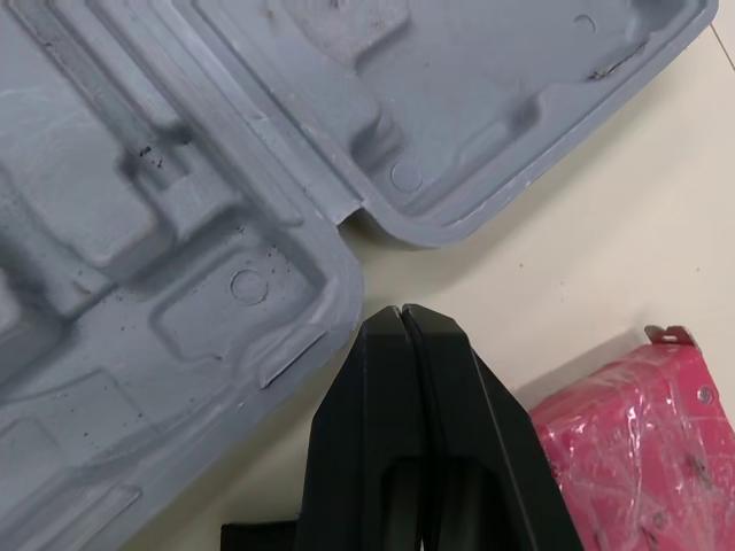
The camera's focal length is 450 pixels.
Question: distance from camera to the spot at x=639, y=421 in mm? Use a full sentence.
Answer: In camera coordinates, the spot at x=639, y=421 has a depth of 102 mm.

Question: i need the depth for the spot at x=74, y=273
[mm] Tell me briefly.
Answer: The depth of the spot at x=74, y=273 is 87 mm.

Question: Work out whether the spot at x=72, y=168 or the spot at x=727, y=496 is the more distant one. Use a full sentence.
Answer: Of the spot at x=72, y=168 and the spot at x=727, y=496, the one sitting further away is the spot at x=727, y=496.

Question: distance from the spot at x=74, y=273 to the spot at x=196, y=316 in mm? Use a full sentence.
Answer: Going straight from the spot at x=74, y=273 to the spot at x=196, y=316 covers 24 mm.

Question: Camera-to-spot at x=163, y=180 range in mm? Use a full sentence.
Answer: The spot at x=163, y=180 lies at roughly 90 mm from the camera.

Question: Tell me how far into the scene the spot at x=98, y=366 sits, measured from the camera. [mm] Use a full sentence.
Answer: The spot at x=98, y=366 has a depth from the camera of 90 mm.

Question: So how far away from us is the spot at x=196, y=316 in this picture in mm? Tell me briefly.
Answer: The depth of the spot at x=196, y=316 is 94 mm.

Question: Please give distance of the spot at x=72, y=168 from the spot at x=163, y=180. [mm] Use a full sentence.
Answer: The segment joining the spot at x=72, y=168 and the spot at x=163, y=180 has a length of 16 mm.

